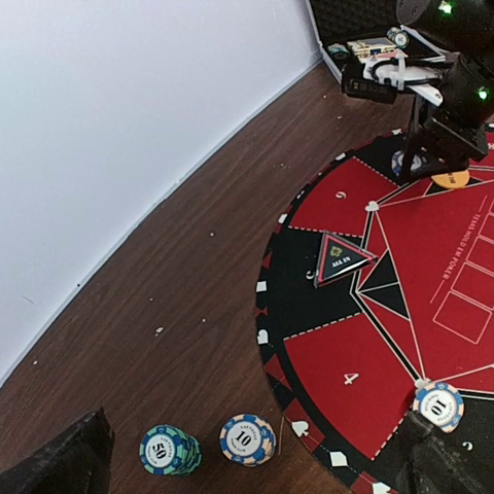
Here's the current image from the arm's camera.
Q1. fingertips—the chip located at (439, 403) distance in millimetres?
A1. 196 millimeters

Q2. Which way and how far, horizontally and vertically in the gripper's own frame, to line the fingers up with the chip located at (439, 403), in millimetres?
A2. 140 millimeters to the right and 102 millimeters down

